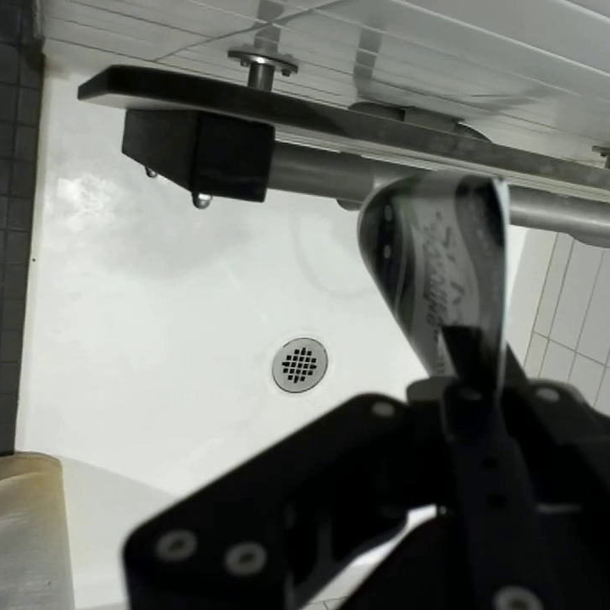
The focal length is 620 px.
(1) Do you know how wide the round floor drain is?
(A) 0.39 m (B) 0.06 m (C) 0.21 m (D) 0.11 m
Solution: D
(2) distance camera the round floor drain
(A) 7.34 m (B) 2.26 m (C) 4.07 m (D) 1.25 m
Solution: D
